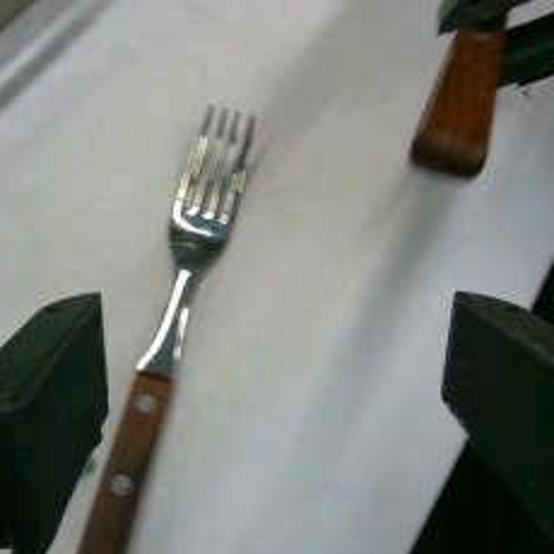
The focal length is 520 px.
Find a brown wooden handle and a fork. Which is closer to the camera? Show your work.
Brown wooden handle: at (114, 511), depth: about 16.5 cm
Fork: at (213, 181), depth: about 21.2 cm
Depths: 16.5 < 21.2
Closer: brown wooden handle
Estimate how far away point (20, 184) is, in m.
0.201
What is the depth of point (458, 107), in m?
0.140
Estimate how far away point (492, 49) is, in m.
0.150
